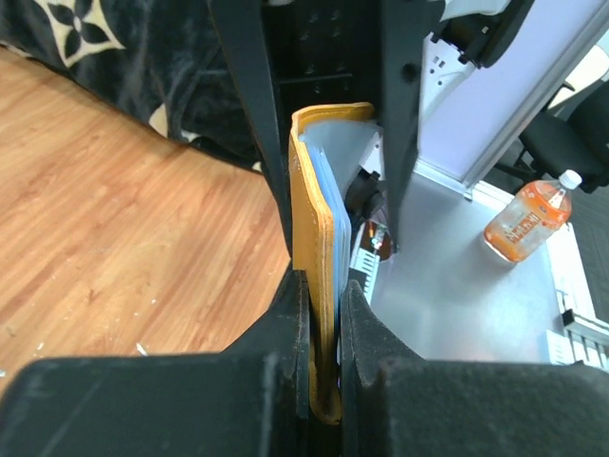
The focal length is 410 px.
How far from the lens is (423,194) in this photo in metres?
0.85

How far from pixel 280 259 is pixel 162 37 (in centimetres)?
37.6

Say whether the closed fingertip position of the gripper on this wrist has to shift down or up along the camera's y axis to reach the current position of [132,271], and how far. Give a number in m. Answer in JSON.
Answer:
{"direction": "down", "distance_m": 0.037}

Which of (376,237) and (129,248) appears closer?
(129,248)

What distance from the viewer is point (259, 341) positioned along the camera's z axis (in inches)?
3.48

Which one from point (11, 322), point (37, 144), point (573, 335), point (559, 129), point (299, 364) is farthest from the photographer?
point (559, 129)

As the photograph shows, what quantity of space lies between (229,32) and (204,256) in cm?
45.1

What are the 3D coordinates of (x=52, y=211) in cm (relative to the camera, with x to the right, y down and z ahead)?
(-33.9, -2.2, 57.3)

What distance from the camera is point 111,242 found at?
0.57 m

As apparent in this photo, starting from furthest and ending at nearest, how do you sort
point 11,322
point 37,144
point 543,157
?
point 543,157 → point 37,144 → point 11,322

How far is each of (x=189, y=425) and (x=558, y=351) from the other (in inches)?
32.06

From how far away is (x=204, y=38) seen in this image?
24.80 inches

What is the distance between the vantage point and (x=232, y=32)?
0.18 metres

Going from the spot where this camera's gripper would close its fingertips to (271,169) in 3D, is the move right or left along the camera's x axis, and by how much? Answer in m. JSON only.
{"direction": "left", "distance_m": 0.024}

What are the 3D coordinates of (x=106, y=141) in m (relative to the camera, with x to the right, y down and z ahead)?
(-0.319, -0.140, 0.683)

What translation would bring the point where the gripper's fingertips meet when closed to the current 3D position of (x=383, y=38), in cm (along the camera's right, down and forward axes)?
(2.5, -10.2, 2.8)

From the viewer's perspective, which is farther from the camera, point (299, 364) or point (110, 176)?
point (110, 176)

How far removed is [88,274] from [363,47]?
47.1 centimetres

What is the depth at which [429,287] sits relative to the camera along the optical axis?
2.270 feet

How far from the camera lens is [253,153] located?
0.73 meters

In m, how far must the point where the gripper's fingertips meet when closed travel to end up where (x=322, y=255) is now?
0.04

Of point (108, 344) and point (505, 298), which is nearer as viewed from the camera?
point (108, 344)

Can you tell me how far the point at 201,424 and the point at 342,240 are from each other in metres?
0.09

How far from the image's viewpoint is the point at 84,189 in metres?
0.61

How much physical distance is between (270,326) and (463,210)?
842 millimetres

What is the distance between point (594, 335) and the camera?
2.362ft

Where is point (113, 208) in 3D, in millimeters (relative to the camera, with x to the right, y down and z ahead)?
(-272, -29, 605)
